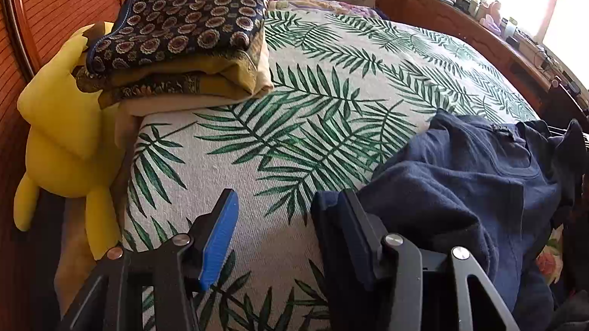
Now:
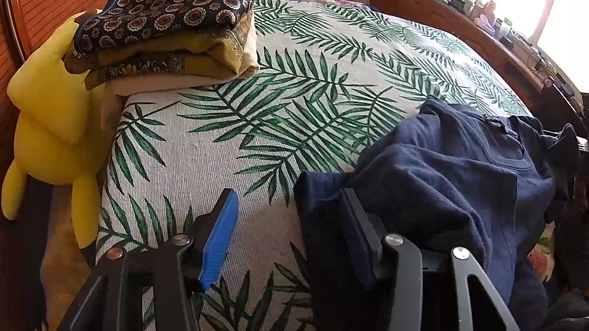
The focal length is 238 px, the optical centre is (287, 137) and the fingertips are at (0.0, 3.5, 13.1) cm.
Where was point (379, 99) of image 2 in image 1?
[391, 114]
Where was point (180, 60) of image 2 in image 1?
[194, 81]
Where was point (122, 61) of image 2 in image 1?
[136, 82]
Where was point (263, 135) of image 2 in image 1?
[280, 156]
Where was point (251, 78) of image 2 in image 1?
[266, 97]
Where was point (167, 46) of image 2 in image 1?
[181, 68]
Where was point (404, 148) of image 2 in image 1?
[414, 165]
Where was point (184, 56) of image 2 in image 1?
[199, 77]
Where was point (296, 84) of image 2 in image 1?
[310, 101]
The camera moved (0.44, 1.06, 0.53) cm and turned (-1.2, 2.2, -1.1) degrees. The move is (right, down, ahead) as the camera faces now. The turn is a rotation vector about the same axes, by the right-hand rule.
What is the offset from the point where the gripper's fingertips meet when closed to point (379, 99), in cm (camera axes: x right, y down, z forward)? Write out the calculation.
Match in image 1: (391, 114)
Lens distortion: too large to triangulate
Depth by eye ≈ 20.3 cm
Right of the camera ≈ 8.5 cm
Down from the camera ≈ -3.5 cm
From the fingertips = (right, down, depth) - fingertips = (8.5, -3.5, 20.3) - (0.0, 3.5, 13.1) = (8.5, -7.0, 7.2) cm
If I closed now, would that point be between the fingertips? no
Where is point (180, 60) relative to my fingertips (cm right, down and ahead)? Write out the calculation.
Match in image 1: (194, 81)
Lens distortion: too large to triangulate
Depth by eye ≈ 15.9 cm
Right of the camera ≈ -8.0 cm
Down from the camera ≈ -5.8 cm
From the fingertips = (right, down, depth) - fingertips = (-8.0, -5.8, 15.9) - (0.0, 3.5, 13.1) = (-8.0, -9.3, 2.8) cm
If I closed now, would that point be between the fingertips? no
